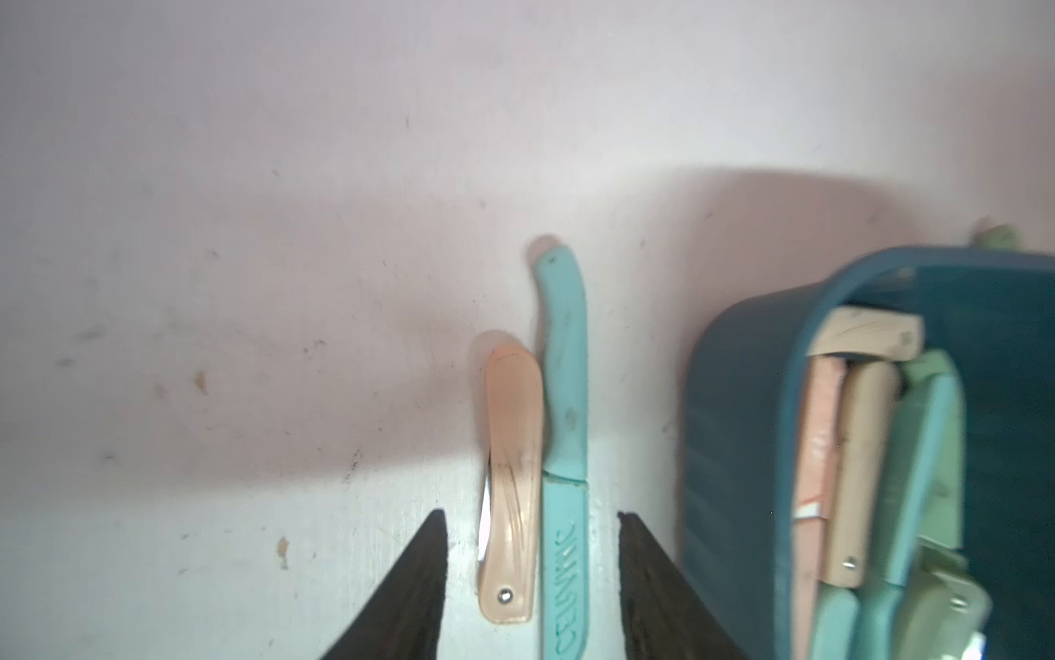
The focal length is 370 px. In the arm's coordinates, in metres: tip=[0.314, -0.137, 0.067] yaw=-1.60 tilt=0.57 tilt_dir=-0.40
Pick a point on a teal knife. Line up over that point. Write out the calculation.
Teal knife: at (566, 537)
Going straight down, the gripper lands at: (501, 473)
Offset right in the picture ≈ 0.027 m
Offset up in the picture ≈ -0.025 m
Picture right, in the arm's axes = (cos(yaw), sin(yaw)) = (cos(-1.60), sin(-1.60)) = (-0.029, -1.000)
Picture up, in the arm's axes = (-sin(yaw), cos(yaw)) = (1.000, -0.029)
Move = offset right · picture right + offset up · picture up = 0.027 · (-0.029, -1.000) + (-0.025) · (1.000, -0.029) = (-0.026, -0.026) m
Goal = tip + move = (0.314, -0.137) + (-0.026, -0.026) = (0.288, -0.163) m
Distance to move = √((-0.026)² + (-0.026)²) = 0.037 m
Already lined up (within 0.02 m)? 0.037 ≥ 0.02, so no
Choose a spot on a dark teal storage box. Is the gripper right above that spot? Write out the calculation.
Dark teal storage box: at (734, 475)
Going straight down, the gripper lands at: (501, 473)
Offset right in the picture ≈ 0.071 m
Offset up in the picture ≈ 0.006 m
Picture right, in the arm's axes = (cos(yaw), sin(yaw)) = (cos(-1.60), sin(-1.60)) = (-0.029, -1.000)
Picture up, in the arm's axes = (-sin(yaw), cos(yaw)) = (1.000, -0.029)
Move = offset right · picture right + offset up · picture up = 0.071 · (-0.029, -1.000) + 0.006 · (1.000, -0.029) = (0.004, -0.071) m
Goal = tip + move = (0.314, -0.137) + (0.004, -0.071) = (0.318, -0.208) m
Distance to move = √(0.004² + (-0.071)²) = 0.071 m
Lined up (within 0.02 m)? 0.071 ≥ 0.02, so no
